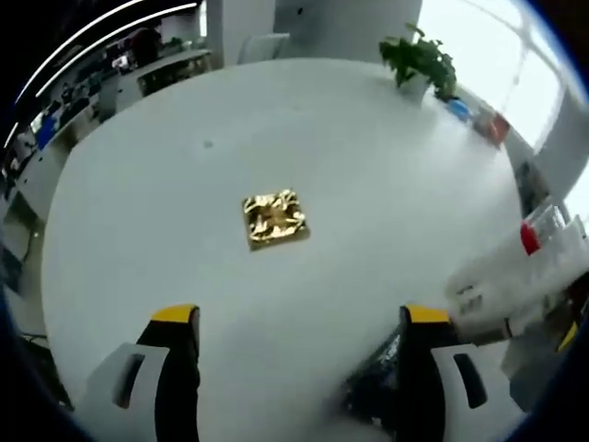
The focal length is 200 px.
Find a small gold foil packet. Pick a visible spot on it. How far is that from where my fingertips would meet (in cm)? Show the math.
Where the fingertips would meet: at (295, 295), depth ~ 12.4 cm
Small gold foil packet: at (274, 216), depth ~ 21.7 cm
Ahead = object depth - fingertip depth = 21.7 - 12.4 = 9.3 cm
Right of the fingertips ~ -2.5 cm
Down from the fingertips ~ -5.4 cm
Total distance = sqrt(ahead**2 + right**2 + down**2) = sqrt(9.3**2 + (-2.5)**2 + (-5.4)**2) = 11.0 cm
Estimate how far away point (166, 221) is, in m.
0.202
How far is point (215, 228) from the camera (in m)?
0.204
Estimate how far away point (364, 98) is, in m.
0.463
